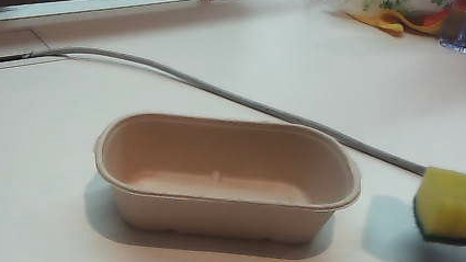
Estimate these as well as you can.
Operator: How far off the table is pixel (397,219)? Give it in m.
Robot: ~0.000 m
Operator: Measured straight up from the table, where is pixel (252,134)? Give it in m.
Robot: ~0.042 m
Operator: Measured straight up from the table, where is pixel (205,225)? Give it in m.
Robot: ~0.020 m
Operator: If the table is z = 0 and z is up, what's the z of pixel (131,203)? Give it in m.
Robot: ~0.034 m
